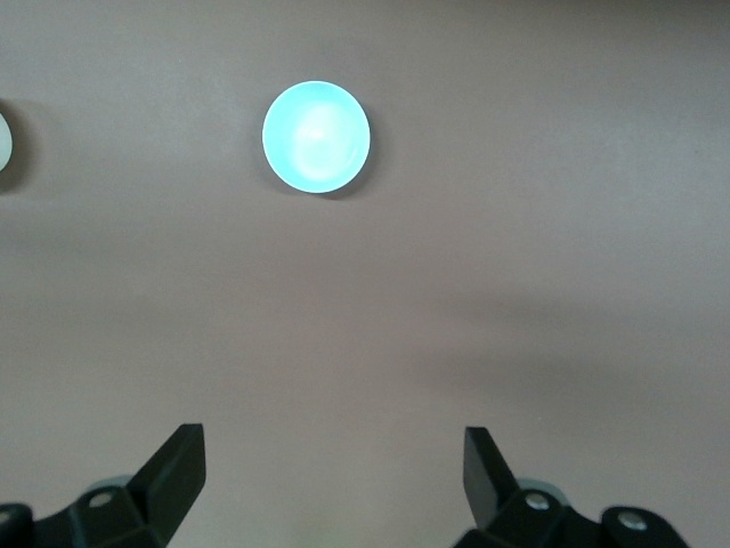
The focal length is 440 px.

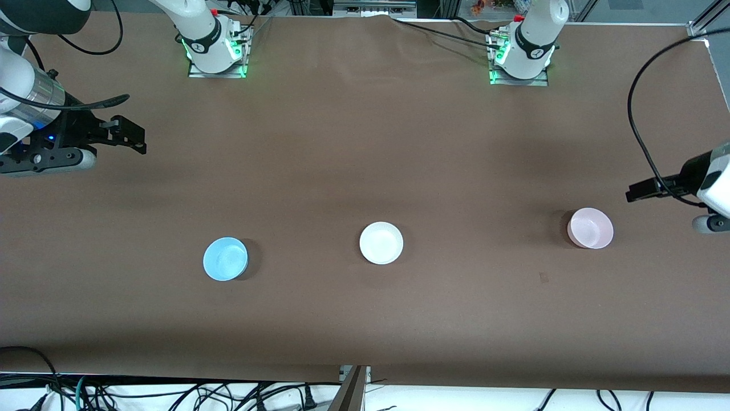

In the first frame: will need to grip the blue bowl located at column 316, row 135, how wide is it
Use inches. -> About 4.9 inches.
